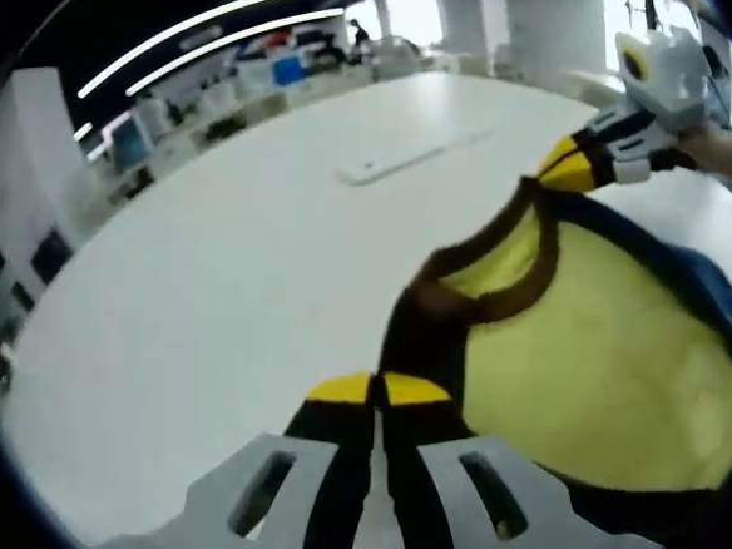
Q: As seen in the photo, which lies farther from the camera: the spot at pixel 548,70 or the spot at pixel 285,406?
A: spot at pixel 548,70
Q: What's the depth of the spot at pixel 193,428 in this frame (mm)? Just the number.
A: 127
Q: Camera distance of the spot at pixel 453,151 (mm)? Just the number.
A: 300
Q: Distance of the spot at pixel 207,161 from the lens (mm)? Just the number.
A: 522
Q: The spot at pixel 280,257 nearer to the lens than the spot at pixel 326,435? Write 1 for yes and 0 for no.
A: 0
